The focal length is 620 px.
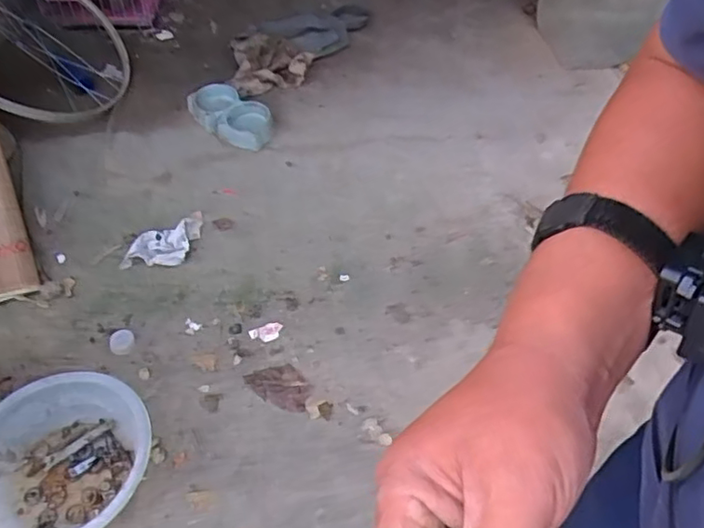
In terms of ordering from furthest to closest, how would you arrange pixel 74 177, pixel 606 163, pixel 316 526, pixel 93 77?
pixel 93 77 → pixel 74 177 → pixel 316 526 → pixel 606 163

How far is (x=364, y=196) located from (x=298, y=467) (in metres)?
0.712

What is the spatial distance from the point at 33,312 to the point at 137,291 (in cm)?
23.3

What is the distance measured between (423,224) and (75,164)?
903 millimetres

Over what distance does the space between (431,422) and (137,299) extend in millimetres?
1314

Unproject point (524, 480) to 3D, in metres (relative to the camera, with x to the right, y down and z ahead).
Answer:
(0.060, 0.075, 0.213)

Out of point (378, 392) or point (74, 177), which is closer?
point (378, 392)

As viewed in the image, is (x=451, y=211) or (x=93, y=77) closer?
(x=451, y=211)

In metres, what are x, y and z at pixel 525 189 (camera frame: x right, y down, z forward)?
(0.455, -0.195, 1.615)

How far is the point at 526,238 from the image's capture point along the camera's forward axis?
5.033 feet

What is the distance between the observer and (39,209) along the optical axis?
1493mm

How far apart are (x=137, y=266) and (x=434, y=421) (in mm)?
1377

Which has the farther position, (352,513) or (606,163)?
(352,513)

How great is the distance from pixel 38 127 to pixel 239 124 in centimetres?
50.4

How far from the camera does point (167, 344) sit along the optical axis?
1388mm

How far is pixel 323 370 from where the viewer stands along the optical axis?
4.382 ft

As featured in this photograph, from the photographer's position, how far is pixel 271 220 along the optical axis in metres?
1.582

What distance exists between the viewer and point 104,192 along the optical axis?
1.572 metres

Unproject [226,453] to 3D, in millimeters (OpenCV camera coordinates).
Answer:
(-250, 377, 1229)

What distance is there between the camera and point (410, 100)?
68.07 inches

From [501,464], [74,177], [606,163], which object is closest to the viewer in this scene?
[501,464]

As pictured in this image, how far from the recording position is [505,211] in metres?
1.593

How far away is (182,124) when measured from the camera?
1.749m
